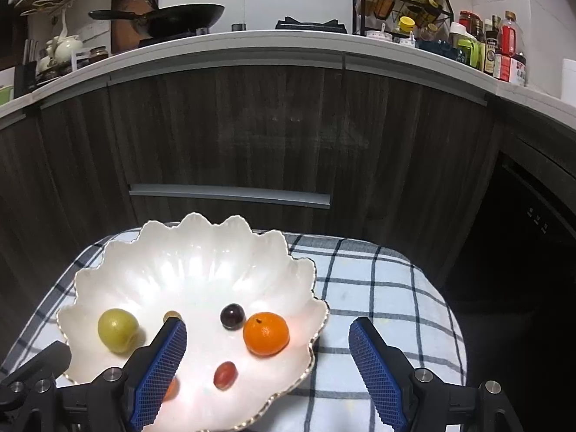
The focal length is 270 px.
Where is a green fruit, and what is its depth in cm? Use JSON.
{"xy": [117, 327], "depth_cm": 23.6}
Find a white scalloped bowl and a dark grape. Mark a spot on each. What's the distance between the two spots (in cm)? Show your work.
White scalloped bowl: pixel (193, 268), depth ≈ 35.2 cm
Dark grape: pixel (231, 315), depth ≈ 28.1 cm
Difference across the image ≈ 7.7 cm
Depth difference = 35.2 - 28.1 = 7.1 cm
Straight-line distance = sqrt(difference across the image^2 + depth difference^2) = sqrt(7.7^2 + 7.1^2) = 10.5 cm
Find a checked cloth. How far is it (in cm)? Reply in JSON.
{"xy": [325, 423], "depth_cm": 20.9}
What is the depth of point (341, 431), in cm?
20.0
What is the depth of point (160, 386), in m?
0.082
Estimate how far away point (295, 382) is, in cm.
18.2
